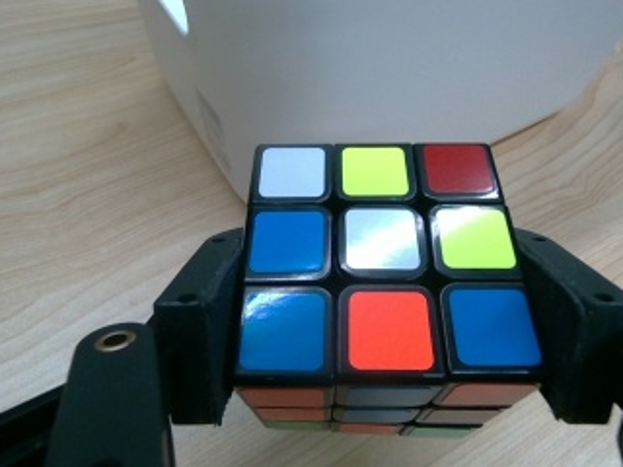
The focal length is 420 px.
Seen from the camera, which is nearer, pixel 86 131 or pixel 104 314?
pixel 104 314

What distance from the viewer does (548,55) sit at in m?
0.20

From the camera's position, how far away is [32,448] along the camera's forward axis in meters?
0.06

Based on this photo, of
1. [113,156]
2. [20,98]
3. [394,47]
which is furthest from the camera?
[20,98]

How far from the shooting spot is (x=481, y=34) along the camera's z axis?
0.538 feet

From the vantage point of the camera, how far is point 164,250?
0.21m

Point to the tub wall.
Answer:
[386,67]

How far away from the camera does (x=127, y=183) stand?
0.752 feet

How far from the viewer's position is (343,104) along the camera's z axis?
15.3cm

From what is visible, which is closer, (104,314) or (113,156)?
(104,314)

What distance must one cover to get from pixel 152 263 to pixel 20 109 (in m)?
0.14

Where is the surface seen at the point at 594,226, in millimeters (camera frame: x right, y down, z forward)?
(161, -4, 231)

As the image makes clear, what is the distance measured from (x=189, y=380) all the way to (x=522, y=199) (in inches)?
8.86

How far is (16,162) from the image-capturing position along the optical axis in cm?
23.3

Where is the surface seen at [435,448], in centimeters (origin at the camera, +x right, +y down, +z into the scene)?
(4.9, 8.5, 16.3)

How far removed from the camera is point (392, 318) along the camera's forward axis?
0.248 ft

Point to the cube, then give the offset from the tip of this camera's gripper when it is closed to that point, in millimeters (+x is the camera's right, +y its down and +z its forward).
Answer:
(384, 257), offset (-1, -3, -30)

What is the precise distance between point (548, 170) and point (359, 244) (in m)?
0.22

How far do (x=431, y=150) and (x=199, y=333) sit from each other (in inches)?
2.56
